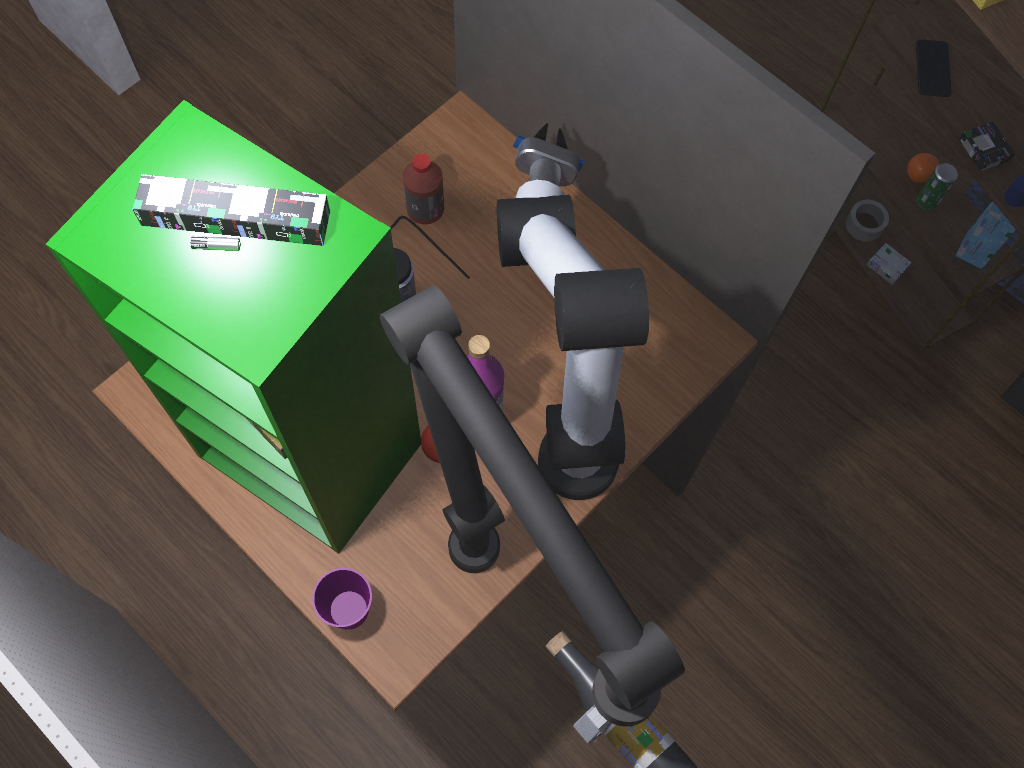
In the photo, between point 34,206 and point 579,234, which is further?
point 34,206

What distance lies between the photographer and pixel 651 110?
1719 millimetres

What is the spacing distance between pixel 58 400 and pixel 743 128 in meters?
1.975

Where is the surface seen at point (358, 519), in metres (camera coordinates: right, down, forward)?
(-0.241, 0.212, 1.796)

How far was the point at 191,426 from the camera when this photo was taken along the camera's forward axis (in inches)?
66.43

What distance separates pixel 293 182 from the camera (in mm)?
1247

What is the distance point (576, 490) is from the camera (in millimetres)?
1822

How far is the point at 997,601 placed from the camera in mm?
2730

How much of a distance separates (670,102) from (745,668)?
1.488 metres

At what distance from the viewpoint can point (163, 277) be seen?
120.0 centimetres

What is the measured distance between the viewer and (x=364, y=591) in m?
1.743

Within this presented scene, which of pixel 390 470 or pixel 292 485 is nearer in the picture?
pixel 292 485

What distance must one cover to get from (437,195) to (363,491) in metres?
0.549

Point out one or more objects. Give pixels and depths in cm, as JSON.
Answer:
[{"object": "bottle", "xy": [423, 190], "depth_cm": 193.8}, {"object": "cup", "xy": [342, 598], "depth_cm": 177.9}]

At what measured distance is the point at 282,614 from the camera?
267.5 cm

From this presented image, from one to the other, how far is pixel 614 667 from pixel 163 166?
2.355 ft

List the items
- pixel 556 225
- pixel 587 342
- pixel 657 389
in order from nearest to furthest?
pixel 587 342 → pixel 556 225 → pixel 657 389

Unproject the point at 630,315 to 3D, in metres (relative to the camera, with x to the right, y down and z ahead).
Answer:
(0.148, -0.086, 1.432)
